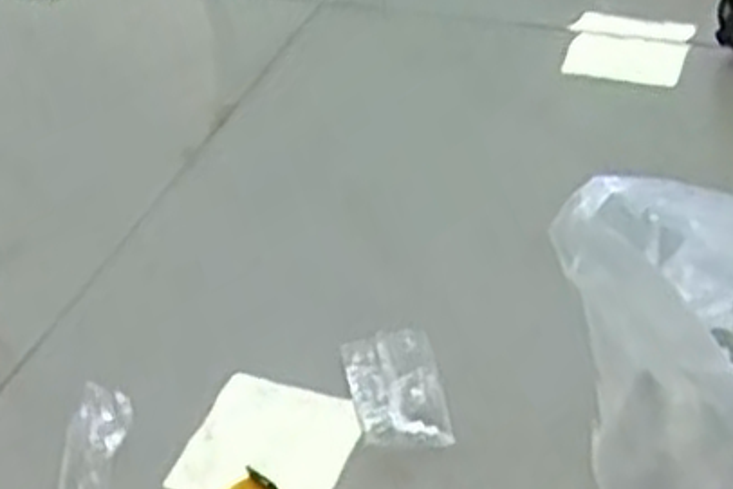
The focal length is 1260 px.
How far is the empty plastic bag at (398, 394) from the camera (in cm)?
72.5
